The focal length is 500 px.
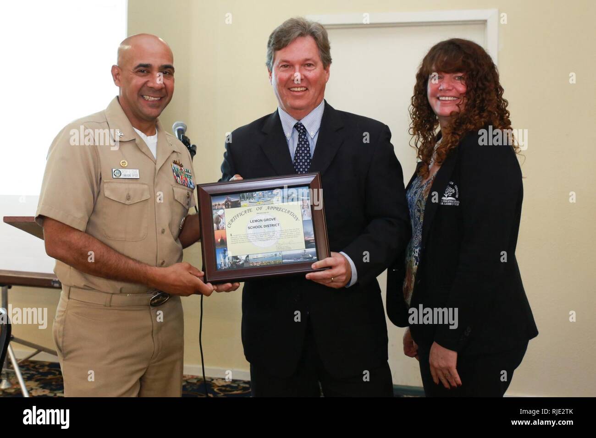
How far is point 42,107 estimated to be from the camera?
3.42m

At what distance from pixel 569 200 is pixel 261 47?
225 cm

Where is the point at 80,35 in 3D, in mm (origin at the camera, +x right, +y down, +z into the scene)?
(-1443, -1221, 3328)

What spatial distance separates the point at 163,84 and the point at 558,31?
8.36 ft

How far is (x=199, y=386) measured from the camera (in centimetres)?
347

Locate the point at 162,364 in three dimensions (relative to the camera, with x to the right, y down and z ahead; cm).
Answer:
(-50, 54, 184)

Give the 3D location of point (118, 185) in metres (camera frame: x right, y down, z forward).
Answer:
(-0.61, -0.12, 1.71)

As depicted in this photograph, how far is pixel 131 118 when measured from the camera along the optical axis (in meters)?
1.86

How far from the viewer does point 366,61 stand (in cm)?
336

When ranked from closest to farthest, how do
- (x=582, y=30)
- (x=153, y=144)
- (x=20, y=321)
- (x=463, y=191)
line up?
(x=463, y=191) → (x=153, y=144) → (x=582, y=30) → (x=20, y=321)

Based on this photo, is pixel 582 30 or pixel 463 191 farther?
pixel 582 30

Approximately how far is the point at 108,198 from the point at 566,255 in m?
2.77

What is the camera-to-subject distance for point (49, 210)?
1.60 metres

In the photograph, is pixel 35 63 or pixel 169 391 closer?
pixel 169 391

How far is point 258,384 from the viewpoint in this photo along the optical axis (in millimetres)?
1696

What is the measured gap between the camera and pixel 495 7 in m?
3.16

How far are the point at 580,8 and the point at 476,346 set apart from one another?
2.55 meters

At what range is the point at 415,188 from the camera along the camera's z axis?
1857 millimetres

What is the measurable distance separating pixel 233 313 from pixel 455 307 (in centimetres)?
231

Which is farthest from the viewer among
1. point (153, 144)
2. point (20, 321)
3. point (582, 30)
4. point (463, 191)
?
point (20, 321)

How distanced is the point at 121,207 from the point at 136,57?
0.55 m

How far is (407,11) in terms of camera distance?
3268 mm

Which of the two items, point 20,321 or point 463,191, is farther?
point 20,321
